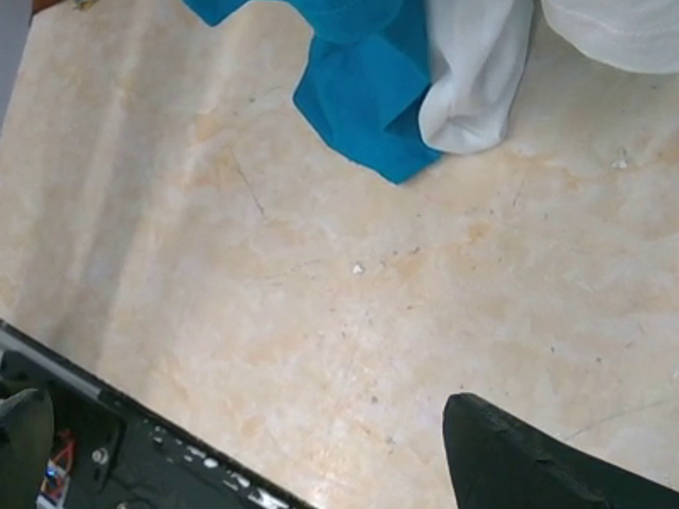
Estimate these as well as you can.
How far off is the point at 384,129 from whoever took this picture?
42.4 cm.
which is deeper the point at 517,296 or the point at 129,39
The point at 129,39.
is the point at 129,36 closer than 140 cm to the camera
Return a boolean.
True
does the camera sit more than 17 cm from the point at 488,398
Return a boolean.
True
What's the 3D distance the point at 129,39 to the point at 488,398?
48.4 cm.
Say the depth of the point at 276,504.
46.0 cm.
